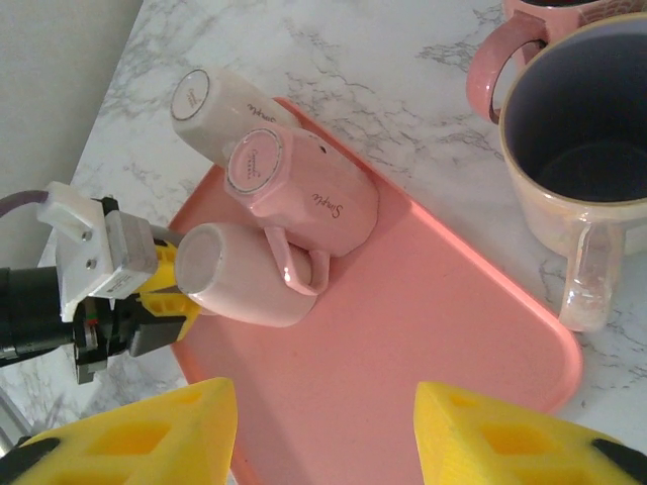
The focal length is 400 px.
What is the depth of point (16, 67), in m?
0.597
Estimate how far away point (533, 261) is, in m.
0.267
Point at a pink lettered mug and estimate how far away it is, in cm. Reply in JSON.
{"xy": [313, 201], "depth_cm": 27.2}
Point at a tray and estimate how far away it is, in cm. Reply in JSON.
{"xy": [414, 308], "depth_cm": 29.8}
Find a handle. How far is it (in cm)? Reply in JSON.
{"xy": [596, 255], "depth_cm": 16.6}
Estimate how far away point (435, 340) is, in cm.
28.4
